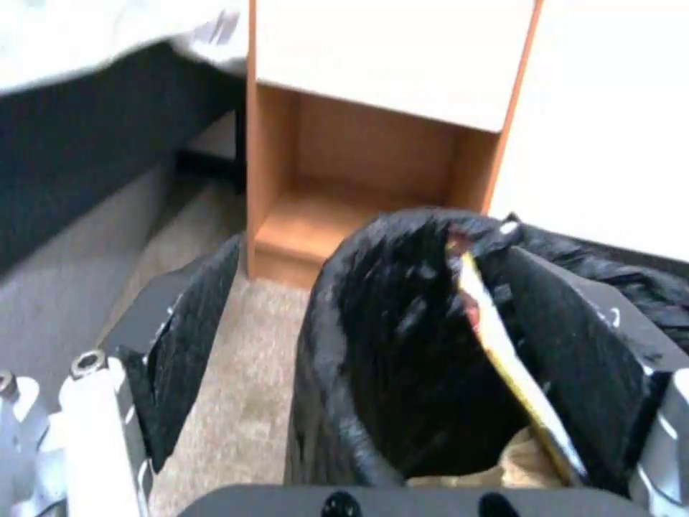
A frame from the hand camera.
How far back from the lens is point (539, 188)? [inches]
About 31.5 inches.
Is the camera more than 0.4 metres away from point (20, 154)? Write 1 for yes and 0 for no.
0
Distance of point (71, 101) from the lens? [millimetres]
About 314 millimetres.
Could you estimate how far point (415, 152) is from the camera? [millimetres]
About 825 millimetres.
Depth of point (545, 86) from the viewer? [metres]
About 0.727 metres.
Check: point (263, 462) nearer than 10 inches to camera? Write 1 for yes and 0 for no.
0
